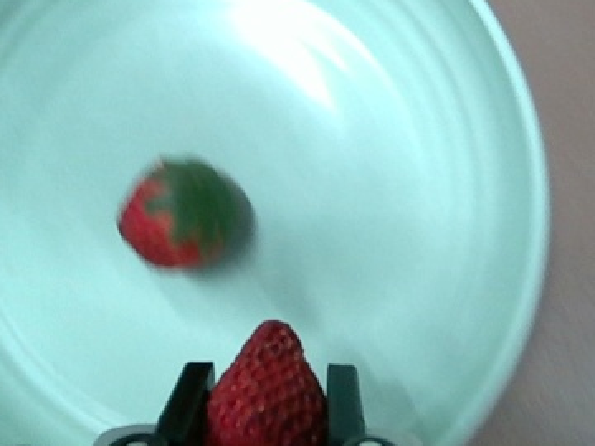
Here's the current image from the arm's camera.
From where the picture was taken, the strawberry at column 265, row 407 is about 13.4 centimetres away.
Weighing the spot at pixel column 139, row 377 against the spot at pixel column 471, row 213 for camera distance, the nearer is the spot at pixel column 471, row 213.
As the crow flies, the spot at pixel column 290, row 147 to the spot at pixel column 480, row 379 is 8.5 centimetres.
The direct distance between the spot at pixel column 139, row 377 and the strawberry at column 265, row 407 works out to 8.7 centimetres.
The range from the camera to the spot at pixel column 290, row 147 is 19.3 centimetres.
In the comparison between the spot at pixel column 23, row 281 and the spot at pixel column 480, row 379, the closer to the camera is the spot at pixel column 480, row 379.
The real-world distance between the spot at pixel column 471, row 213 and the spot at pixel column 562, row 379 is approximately 5.9 centimetres.
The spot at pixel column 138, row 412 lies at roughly 21.0 centimetres from the camera.
